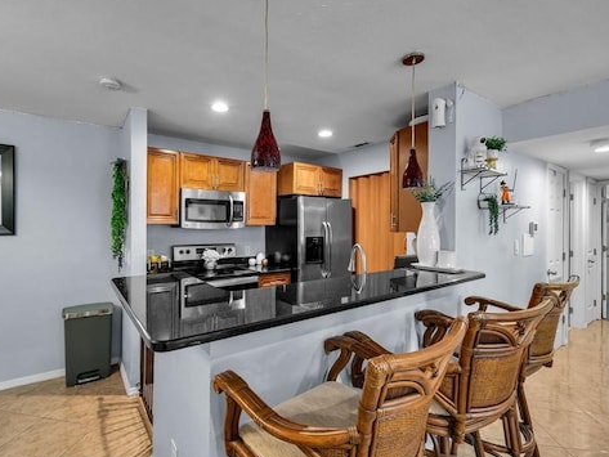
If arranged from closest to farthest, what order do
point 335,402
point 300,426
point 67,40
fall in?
point 300,426
point 335,402
point 67,40

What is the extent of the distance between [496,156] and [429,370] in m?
1.98

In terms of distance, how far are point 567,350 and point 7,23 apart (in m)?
5.54

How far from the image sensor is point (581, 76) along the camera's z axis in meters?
2.43

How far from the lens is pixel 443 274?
2.26 metres

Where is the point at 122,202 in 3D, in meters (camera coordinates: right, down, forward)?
(-1.65, -0.23, 2.85)

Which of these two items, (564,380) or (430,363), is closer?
(430,363)

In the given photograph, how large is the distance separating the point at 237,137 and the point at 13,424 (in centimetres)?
317

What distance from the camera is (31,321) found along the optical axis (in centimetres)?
282

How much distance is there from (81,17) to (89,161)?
197cm

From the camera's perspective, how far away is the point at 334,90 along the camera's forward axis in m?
2.54

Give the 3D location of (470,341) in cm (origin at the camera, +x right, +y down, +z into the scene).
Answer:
(64, 45, 140)

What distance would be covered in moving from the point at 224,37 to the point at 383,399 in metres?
1.81

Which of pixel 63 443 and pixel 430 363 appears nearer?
pixel 430 363

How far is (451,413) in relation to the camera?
4.75 feet

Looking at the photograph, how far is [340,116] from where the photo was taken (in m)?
3.16

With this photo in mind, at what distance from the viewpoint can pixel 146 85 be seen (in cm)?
229

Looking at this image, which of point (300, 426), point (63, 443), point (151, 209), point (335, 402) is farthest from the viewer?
point (151, 209)

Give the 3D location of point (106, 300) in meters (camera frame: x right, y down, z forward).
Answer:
(-2.04, 0.74, 3.21)

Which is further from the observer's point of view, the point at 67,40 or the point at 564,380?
the point at 564,380

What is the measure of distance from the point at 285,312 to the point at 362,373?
2.21 feet

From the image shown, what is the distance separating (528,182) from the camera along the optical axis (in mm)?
3450

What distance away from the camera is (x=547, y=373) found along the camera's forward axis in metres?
3.42
